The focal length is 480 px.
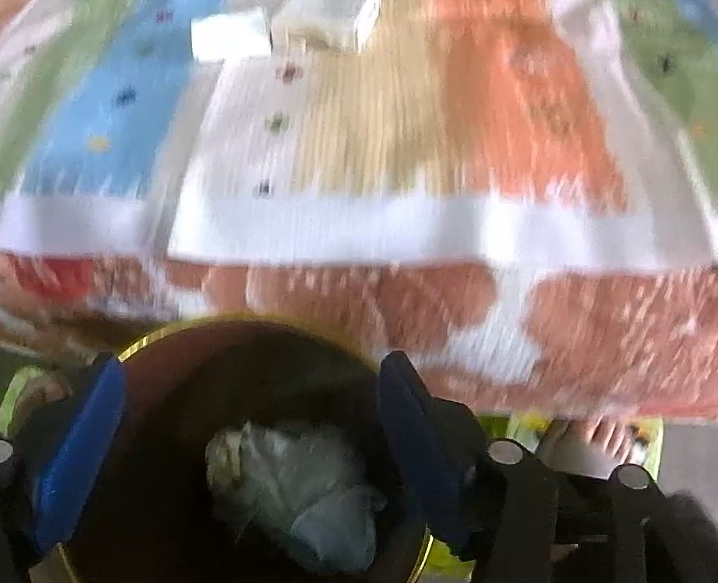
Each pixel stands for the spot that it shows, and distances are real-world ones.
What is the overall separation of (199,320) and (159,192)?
3.51 inches

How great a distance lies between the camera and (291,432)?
0.504m

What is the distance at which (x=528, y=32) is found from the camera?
1.143 feet

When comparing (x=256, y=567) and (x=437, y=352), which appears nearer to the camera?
(x=437, y=352)

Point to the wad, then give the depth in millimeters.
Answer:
[301,489], 408 millimeters

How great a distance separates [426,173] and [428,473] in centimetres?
21.4

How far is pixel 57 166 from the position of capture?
0.978 feet

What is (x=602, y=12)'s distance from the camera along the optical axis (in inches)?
14.22

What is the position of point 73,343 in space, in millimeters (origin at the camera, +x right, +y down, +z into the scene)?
(-301, 63, 445)

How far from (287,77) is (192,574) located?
41.5 cm

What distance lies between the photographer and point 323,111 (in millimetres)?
304

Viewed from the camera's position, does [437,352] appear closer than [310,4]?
Yes

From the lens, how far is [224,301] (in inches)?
11.57

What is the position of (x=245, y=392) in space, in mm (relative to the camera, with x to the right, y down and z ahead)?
(-101, 94, 424)

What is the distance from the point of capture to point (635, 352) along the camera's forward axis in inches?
10.59

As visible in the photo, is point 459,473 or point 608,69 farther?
point 608,69

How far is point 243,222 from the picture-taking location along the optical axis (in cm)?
27.5

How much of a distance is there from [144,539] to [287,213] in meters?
0.289
